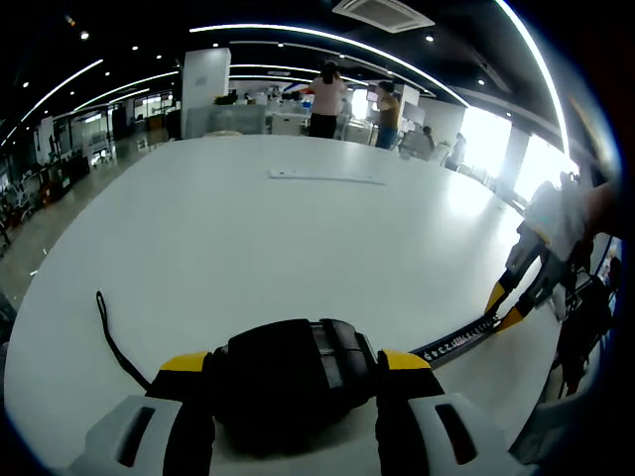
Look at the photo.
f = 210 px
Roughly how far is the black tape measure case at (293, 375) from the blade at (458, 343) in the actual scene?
19.1 centimeters
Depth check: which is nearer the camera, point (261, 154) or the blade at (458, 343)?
The blade at (458, 343)
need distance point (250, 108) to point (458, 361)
124.6 centimeters
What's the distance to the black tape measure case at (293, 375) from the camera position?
6.5 centimeters
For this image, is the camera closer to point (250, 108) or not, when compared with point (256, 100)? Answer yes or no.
Yes
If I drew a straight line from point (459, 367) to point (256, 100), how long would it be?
604.4 centimeters
